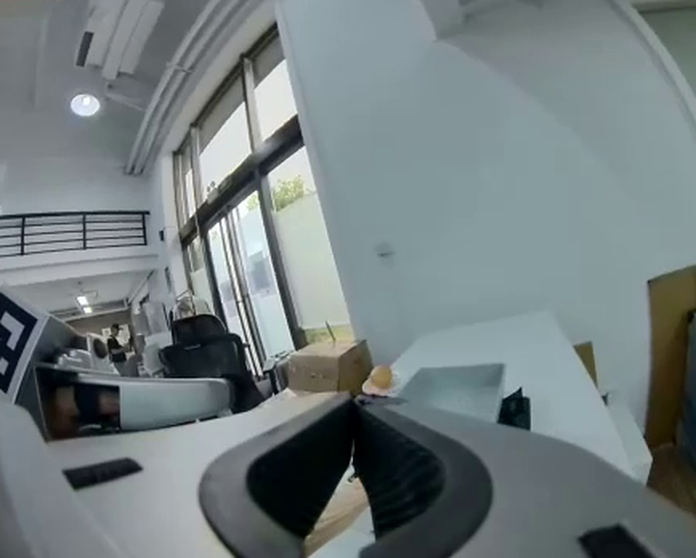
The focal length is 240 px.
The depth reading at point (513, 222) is 1.0 m.
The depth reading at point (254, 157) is 2.4 m.
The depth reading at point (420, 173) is 1.3 m.
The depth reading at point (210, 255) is 3.4 m.
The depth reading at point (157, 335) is 3.9 m.
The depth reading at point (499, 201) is 1.1 m.
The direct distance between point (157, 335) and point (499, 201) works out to 5.5 m.
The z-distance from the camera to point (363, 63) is 1.3 m.
